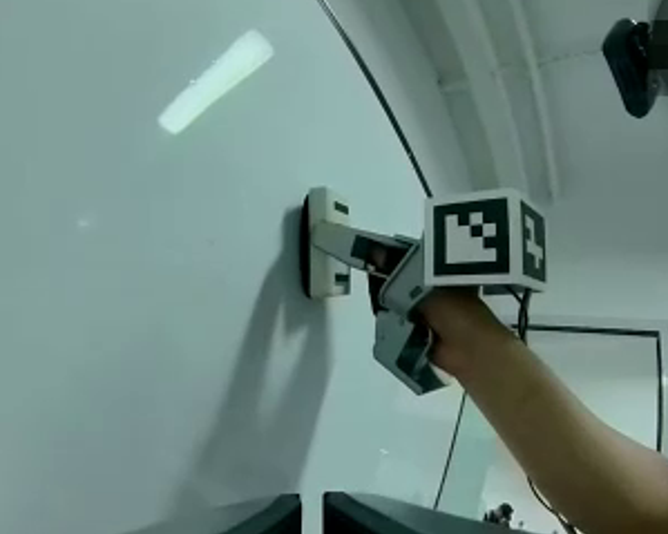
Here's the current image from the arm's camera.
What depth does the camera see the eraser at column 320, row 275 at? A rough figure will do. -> 337mm.
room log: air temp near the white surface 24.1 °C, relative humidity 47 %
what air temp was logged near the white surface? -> The logged air temp near the white surface was 24.1 °C.
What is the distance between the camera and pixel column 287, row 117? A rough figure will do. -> 363mm.
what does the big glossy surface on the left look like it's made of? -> Smooth, shiny white-coated board or panel
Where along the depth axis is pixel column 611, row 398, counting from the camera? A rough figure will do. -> 2463mm.
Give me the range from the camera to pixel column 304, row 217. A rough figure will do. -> 369mm.
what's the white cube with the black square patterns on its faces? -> It's a fiducial marker cube, the kind used for visual tracking.
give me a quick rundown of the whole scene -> A bare arm reaches in from the lower right, with the hand in a handheld device that holds an eraser-like block up against a large glossy white surface. A cube with black-and-white markers is mounted near the hand, and shadows fall across the surface below the block. The tips of two dark gripper fingers show at the bottom edge.
